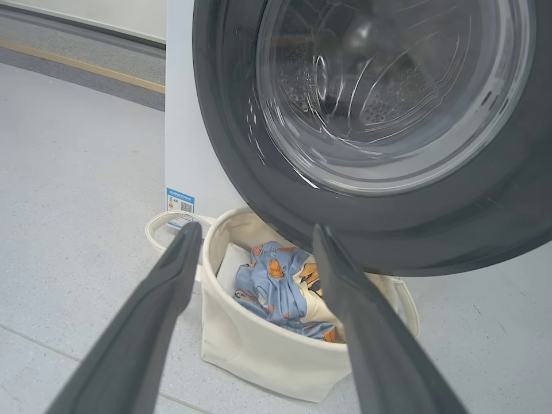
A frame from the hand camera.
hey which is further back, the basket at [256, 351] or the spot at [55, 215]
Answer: I'd go with the spot at [55, 215].
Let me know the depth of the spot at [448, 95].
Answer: Around 39.6 centimetres.
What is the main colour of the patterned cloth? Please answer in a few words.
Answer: Light blue.
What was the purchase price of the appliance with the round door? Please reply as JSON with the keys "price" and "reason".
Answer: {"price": null, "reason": "The purchase price cannot be determined from the photo."}
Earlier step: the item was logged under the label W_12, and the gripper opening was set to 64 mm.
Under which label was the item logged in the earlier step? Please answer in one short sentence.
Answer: The item was logged under the label W_12.
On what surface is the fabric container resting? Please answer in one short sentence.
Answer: It is resting on a pale, speckled floor.
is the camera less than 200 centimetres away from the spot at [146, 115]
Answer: Yes.
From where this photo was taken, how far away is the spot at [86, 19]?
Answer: It's roughly 136.4 centimetres from the lens.
